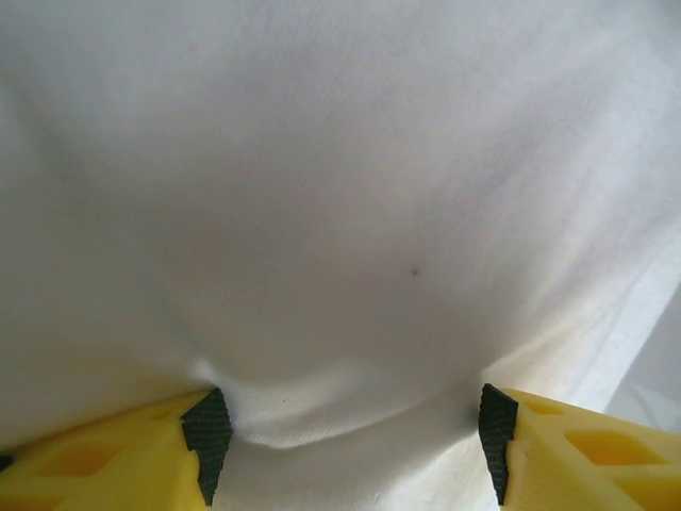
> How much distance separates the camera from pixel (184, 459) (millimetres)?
approximately 77 mm
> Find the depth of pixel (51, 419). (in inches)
approximately 3.0 in
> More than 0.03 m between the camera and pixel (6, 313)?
yes
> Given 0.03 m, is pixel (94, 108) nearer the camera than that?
no
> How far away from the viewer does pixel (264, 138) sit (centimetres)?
approximately 8.2 cm
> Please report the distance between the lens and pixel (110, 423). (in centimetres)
approximately 7.5 cm
